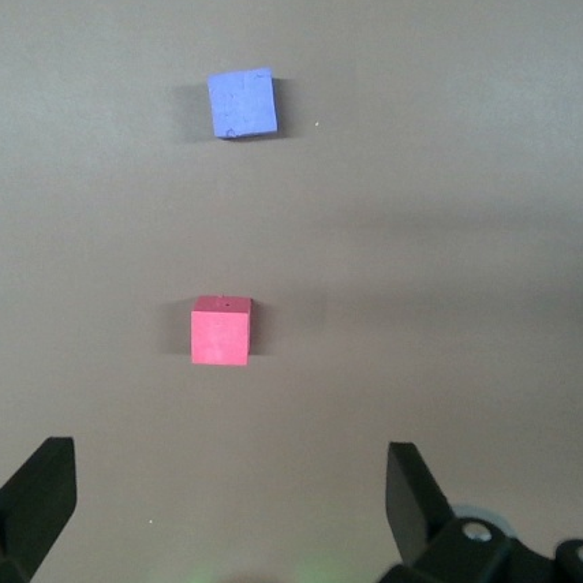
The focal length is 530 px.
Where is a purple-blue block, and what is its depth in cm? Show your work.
Location: (240, 94)
Edge pixels: (239, 71), (247, 136)
Span in pixels = √((247 − 239)² + (136 − 71)²) = 65 px
Physical span ≈ 6.1 cm
Depth = focal length × physical span / span in pixels = 530 × 6.1 / 65 = 49.7 cm
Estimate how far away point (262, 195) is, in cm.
58.6
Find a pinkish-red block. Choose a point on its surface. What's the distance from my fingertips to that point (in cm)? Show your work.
Where the fingertips would meet: pixel (231, 472), depth ≈ 16.4 cm
Pinkish-red block: pixel (220, 317), depth ≈ 55.8 cm
Forward = object depth − fingertip depth = 55.8 − 16.4 = 39.4 cm
Right of the fingertips ≈ -3.7 cm
Down from the fingertips ≈ -1.5 cm
Distance = √(forward² + right² + down²) = √(39.4² + (-3.7)² + (-1.5)²) = 39.6 cm
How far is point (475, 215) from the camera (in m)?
0.59
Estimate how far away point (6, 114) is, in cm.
57.0
